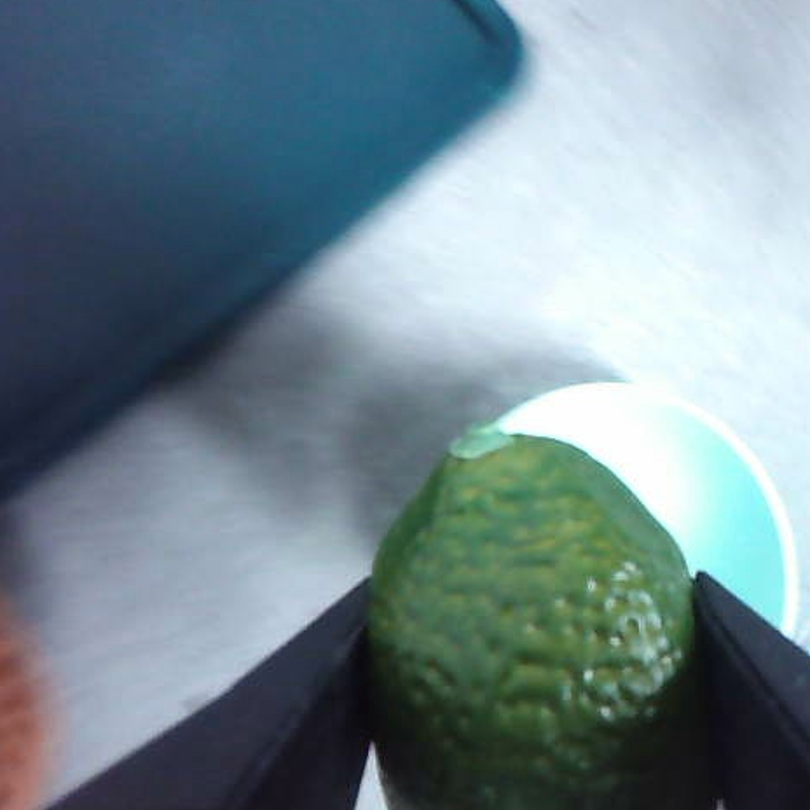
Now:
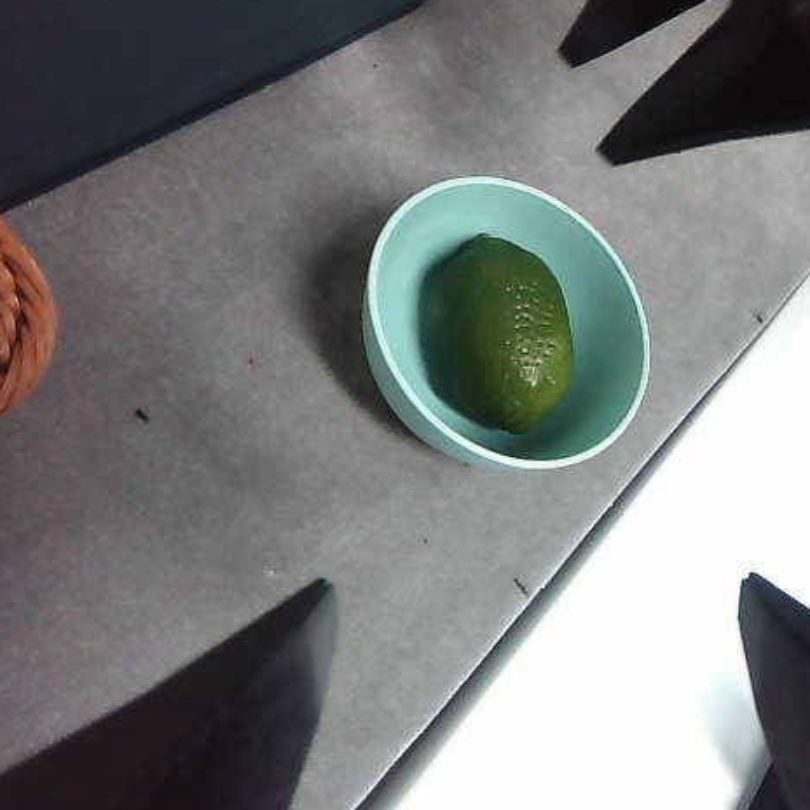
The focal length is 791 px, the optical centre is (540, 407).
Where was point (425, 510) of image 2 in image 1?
hidden
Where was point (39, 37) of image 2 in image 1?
[59, 254]
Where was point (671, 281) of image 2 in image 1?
out of view
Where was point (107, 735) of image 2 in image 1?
on the gripper
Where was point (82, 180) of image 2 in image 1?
[123, 422]
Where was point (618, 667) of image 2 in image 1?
out of view
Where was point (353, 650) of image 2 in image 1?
out of view
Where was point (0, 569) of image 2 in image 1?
out of view
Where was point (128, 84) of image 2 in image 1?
[165, 291]
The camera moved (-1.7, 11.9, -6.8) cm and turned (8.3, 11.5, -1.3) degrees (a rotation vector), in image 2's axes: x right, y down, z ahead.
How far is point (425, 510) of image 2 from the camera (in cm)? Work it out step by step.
Match in image 1: hidden, so can't triangulate
Estimated depth ≈ 31.9 cm
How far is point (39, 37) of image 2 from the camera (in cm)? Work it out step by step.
Match in image 1: (59, 254)
Lens distortion: small
Without the rotation = (59, 254) rotated by (-8.3, -11.5, 1.3) degrees = (-176, 341)
Shift in y = 341 - 37 = 304 px
Pixels from centre = 341 - 407 = -66 px
Depth = (focal length · move down - pixels from centre · move ahead) / shift = (791 · 11.9 - (-66) · (-6.8)) / 304 = (9412.9 - 448.8) / 304 = 8964.1 / 304 = 29.5 cm
